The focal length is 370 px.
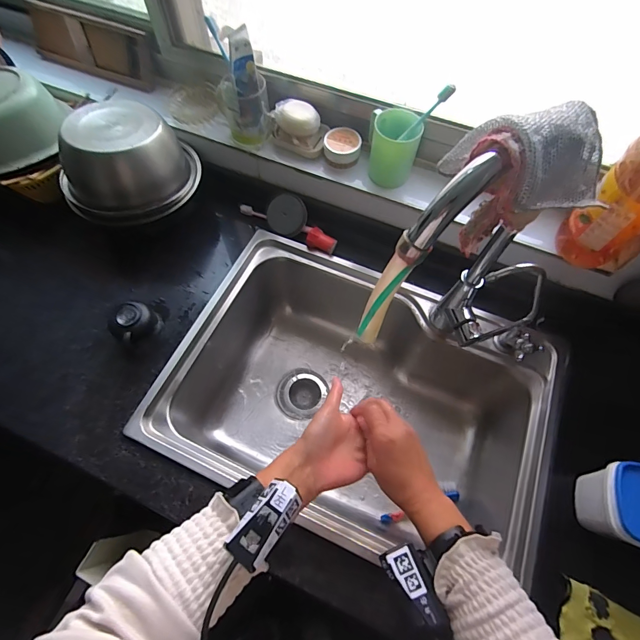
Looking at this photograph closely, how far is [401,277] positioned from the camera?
13.32 inches

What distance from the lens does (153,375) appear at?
61.6 centimetres

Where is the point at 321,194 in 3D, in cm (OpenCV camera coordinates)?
(0.2, -24.5, 71.9)

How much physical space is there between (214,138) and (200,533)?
27.77 inches

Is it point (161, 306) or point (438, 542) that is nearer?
point (438, 542)

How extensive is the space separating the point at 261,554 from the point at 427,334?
0.481 meters

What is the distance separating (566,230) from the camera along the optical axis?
58.4cm

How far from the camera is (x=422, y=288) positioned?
2.291 feet

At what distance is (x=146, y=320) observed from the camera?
0.623m

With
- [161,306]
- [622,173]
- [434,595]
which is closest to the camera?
[434,595]

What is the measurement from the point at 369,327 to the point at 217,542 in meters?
0.252

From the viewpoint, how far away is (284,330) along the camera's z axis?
35.08 inches

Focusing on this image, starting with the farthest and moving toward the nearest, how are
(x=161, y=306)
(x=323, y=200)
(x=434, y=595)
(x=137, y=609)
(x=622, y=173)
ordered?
(x=323, y=200) > (x=161, y=306) > (x=622, y=173) > (x=434, y=595) > (x=137, y=609)

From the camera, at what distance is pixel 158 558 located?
306 mm

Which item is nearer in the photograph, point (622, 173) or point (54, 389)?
point (622, 173)

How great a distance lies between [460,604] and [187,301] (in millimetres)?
599

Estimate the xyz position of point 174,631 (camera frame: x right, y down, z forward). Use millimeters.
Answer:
(-110, 236, 279)

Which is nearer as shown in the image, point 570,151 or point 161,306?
point 570,151

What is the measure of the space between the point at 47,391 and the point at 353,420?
49.7 cm

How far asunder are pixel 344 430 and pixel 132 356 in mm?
390

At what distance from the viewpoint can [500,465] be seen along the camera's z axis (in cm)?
71.0

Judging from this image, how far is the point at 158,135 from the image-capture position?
0.637 m

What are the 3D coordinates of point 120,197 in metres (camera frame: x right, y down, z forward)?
(-0.360, -0.221, 0.665)
